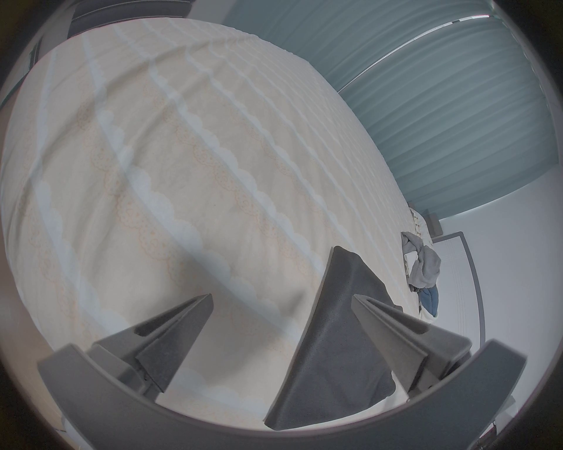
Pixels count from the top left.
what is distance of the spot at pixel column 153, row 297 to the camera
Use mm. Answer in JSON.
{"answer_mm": 70}

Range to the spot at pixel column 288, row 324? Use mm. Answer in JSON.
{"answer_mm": 121}

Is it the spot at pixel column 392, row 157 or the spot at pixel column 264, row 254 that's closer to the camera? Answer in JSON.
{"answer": "spot at pixel column 264, row 254"}

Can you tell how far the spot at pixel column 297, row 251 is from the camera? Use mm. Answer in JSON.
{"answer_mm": 154}

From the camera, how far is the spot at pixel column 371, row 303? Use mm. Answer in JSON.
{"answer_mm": 73}

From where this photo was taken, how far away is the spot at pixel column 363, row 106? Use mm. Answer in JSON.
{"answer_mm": 983}

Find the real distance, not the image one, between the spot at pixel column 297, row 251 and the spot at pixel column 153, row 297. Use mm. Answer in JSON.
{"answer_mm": 127}

